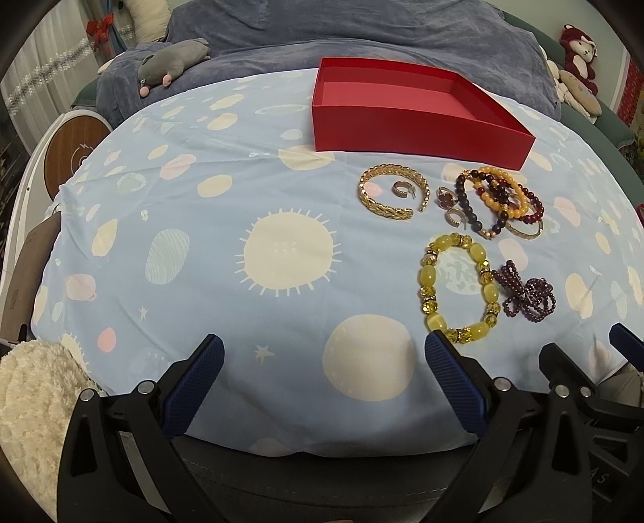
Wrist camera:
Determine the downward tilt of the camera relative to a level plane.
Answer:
Approx. 58°
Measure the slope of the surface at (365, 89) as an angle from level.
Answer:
Approx. 2°
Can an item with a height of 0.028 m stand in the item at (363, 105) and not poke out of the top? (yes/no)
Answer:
Yes
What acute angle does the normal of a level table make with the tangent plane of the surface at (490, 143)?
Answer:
Approx. 1°
